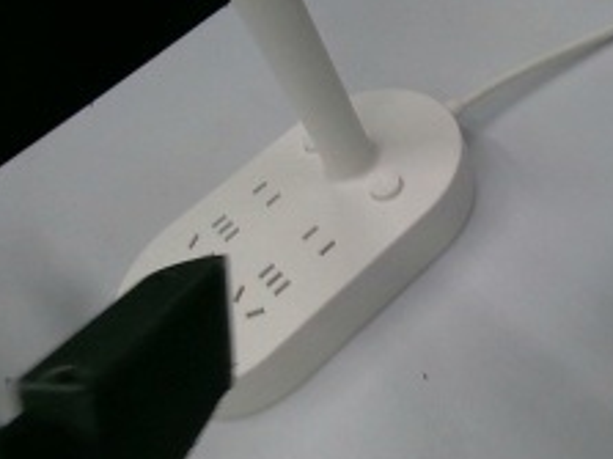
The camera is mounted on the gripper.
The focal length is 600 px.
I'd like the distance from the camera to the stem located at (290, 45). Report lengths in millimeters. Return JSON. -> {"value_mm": 218}
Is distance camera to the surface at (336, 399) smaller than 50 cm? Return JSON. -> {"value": true}
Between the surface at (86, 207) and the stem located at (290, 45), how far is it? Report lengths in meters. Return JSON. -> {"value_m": 0.224}
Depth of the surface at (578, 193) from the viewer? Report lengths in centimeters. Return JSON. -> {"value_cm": 25.0}
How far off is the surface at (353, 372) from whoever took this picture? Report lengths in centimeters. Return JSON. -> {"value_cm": 24.5}
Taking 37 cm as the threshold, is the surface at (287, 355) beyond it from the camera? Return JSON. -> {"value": false}
